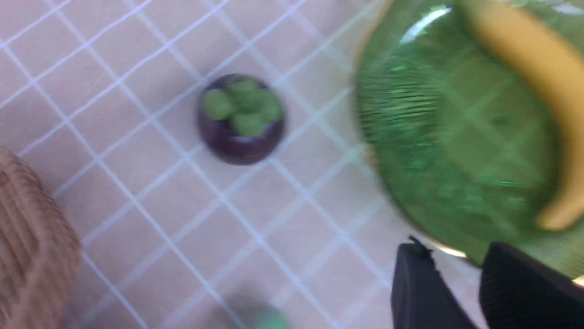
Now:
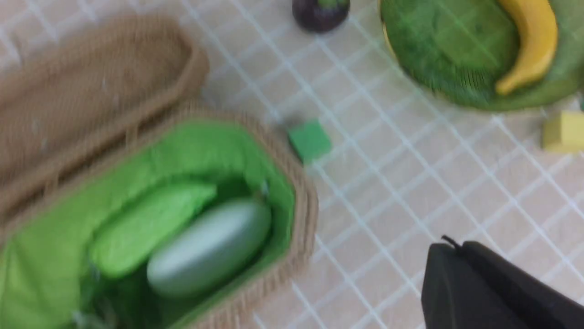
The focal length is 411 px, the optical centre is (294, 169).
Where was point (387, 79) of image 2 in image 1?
[379, 213]
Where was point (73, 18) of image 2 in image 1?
out of view
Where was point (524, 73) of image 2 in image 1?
[582, 198]
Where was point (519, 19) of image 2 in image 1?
[566, 111]
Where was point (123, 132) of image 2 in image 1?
out of view
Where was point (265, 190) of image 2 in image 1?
out of view
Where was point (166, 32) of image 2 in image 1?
[3, 194]
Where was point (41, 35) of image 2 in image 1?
out of view
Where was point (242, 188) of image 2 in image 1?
out of view
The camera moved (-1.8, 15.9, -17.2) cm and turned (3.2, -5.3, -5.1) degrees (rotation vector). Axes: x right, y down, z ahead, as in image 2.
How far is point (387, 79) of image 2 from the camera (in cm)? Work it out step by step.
Match in image 1: (379, 213)
Lens distortion: small
With the camera's turn undone = (379, 213) rotated by (-3.2, 5.3, 5.1) degrees = (415, 247)
Disparity in y = 247 - 79 = 168 px
Pixels from centre = 247 - 169 = 78 px
Depth = (focal length * move down - pixels from centre * move ahead) / disparity = (411 * 15.9 - 78 * (-17.2)) / 168 = (6534.9 - (-1341.6)) / 168 = 7876.5 / 168 = 46.9 cm
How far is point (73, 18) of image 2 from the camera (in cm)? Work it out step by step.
Match in image 1: out of view, so can't triangulate
Depth ~ 48.5 cm
